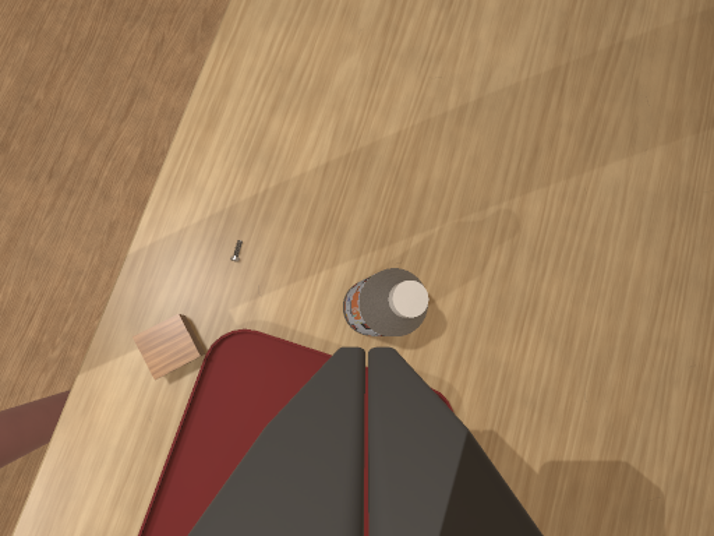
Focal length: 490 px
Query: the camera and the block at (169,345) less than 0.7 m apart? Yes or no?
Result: Yes.
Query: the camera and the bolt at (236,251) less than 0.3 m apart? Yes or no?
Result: No.
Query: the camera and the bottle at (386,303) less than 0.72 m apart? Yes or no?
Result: Yes.
